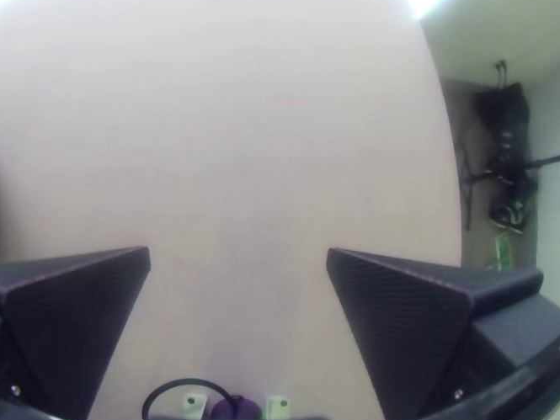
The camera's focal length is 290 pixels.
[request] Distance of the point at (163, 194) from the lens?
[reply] 26.3 cm
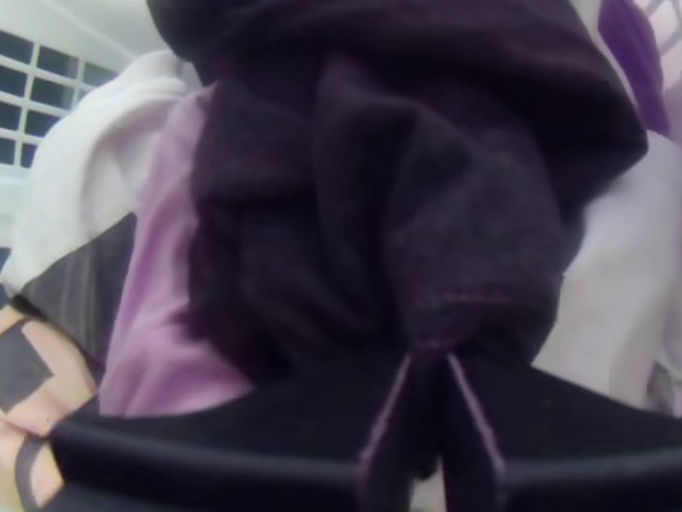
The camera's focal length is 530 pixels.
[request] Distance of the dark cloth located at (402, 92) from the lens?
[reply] 12.0 cm
